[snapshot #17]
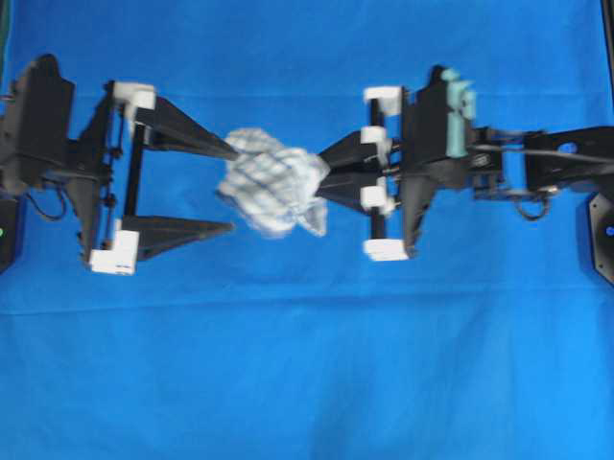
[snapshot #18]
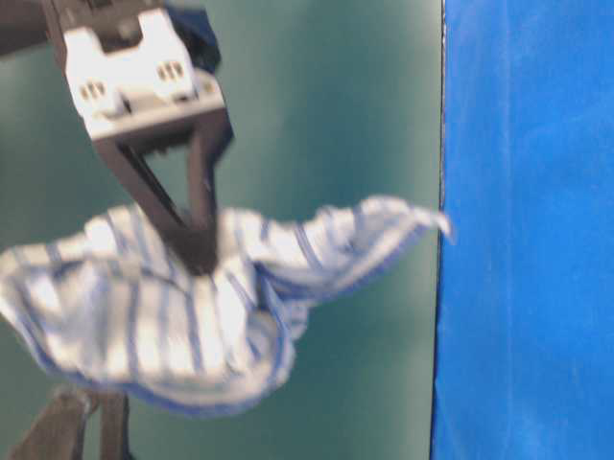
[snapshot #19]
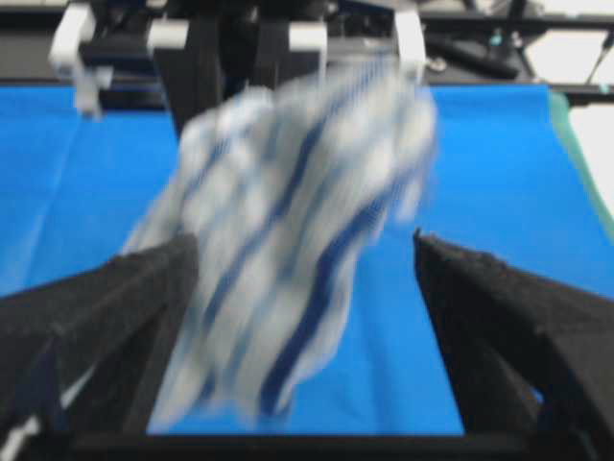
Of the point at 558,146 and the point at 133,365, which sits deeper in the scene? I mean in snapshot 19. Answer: That's the point at 558,146.
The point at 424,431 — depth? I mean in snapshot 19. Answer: The depth is 401 millimeters.
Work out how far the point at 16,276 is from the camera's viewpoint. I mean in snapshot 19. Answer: The camera is 490 millimeters from the point at 16,276.
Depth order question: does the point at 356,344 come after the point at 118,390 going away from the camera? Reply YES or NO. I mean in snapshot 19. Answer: YES.
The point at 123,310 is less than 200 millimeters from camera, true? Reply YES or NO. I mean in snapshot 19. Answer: YES.
